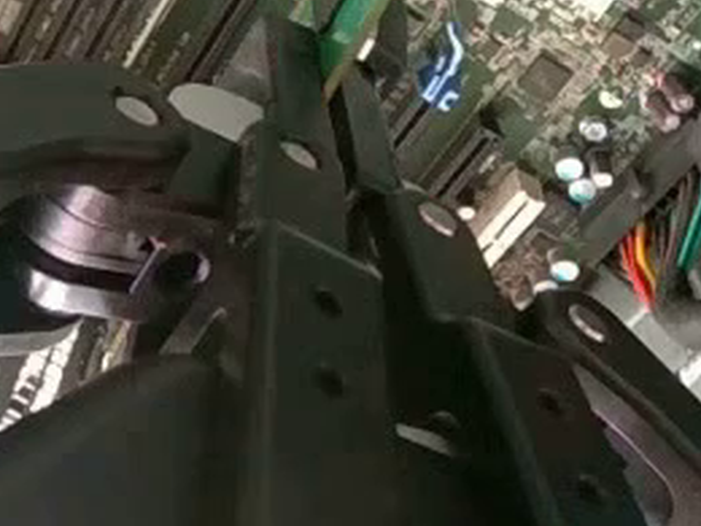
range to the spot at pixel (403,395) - 11.4 centimetres
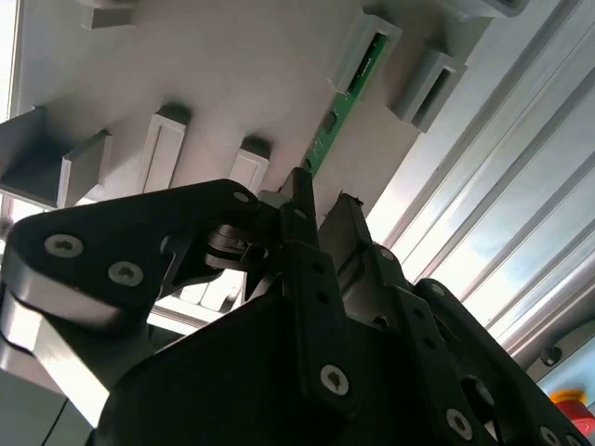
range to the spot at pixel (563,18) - 18.3 centimetres
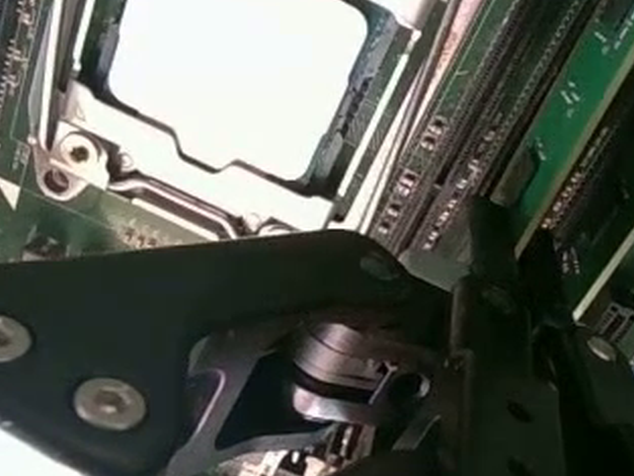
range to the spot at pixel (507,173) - 16.5 centimetres
